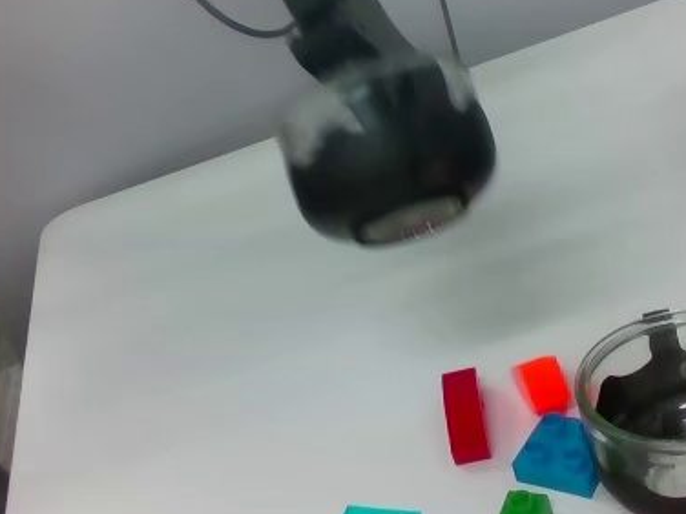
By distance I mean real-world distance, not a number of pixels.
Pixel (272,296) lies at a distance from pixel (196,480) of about 14 cm.
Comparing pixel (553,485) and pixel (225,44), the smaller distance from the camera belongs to pixel (553,485).
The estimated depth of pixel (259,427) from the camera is 51 cm.
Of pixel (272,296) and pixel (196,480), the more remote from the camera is pixel (272,296).
